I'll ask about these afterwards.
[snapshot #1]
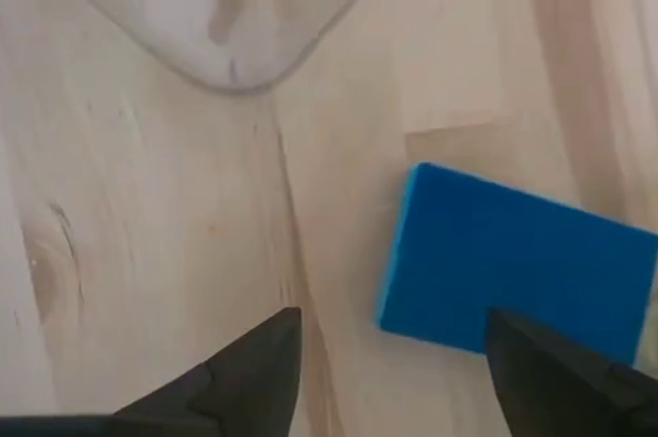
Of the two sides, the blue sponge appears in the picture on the right.
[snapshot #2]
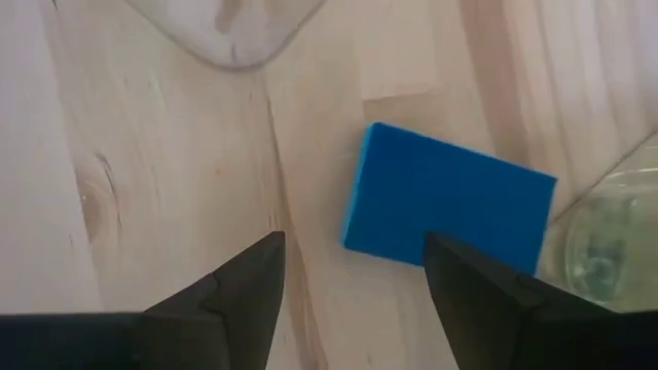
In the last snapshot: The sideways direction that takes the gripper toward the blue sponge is right.
